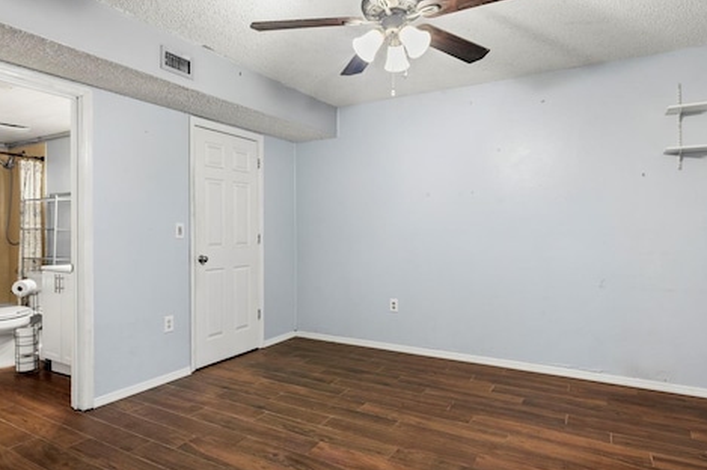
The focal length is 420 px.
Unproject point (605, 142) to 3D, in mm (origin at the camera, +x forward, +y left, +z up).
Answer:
(3384, -2009, 740)

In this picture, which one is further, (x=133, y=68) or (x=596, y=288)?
(x=596, y=288)

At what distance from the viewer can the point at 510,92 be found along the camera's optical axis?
12.2ft

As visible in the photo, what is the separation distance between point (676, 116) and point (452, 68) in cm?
169

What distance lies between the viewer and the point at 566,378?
345cm

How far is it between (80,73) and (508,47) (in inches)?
114

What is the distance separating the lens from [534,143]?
143 inches

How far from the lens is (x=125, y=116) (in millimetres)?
3104

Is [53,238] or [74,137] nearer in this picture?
[74,137]

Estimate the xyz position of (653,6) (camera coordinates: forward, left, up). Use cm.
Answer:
(252, -178, 136)

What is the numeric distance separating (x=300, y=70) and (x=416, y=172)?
148cm

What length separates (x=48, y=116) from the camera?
4.13m

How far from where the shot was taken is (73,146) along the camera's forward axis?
2847 mm

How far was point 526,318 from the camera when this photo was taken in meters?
3.66

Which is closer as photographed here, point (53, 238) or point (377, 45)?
point (377, 45)

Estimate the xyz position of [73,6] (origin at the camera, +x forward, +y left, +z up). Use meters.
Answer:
(2.28, 1.53, 1.25)

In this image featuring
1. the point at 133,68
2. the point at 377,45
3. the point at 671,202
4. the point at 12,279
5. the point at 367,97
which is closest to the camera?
the point at 377,45

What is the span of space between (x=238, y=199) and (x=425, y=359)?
7.82ft

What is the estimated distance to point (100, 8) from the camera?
2409 mm

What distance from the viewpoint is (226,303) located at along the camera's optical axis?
13.2ft

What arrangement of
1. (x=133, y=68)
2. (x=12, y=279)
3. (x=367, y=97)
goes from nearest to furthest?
(x=133, y=68), (x=367, y=97), (x=12, y=279)

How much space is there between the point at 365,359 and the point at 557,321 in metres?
1.71

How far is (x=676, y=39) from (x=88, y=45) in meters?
3.82
